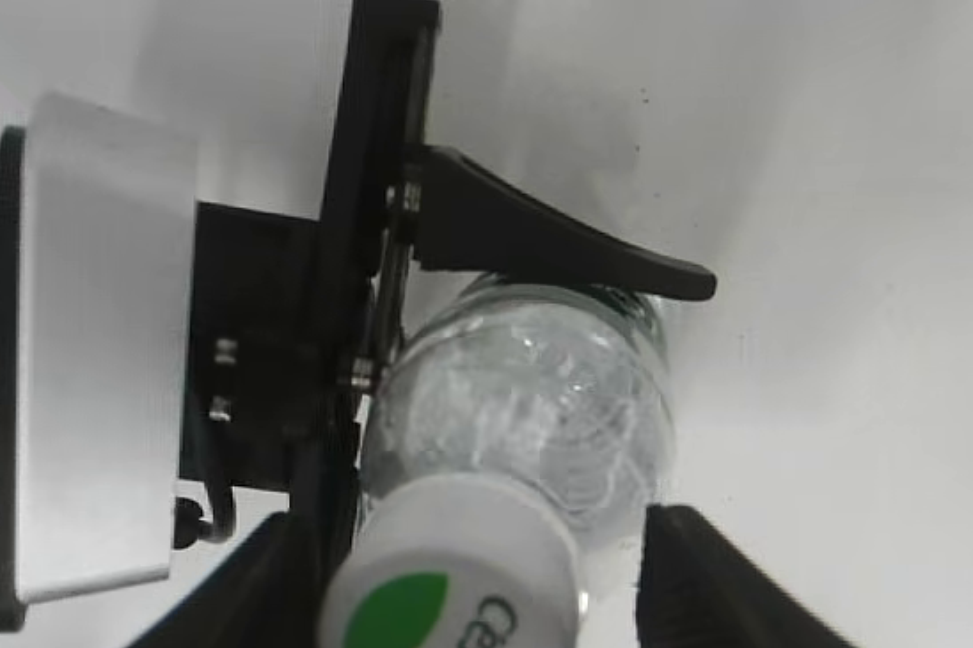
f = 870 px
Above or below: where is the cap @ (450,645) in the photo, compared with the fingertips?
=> Below.
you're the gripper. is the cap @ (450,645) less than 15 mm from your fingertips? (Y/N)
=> N.
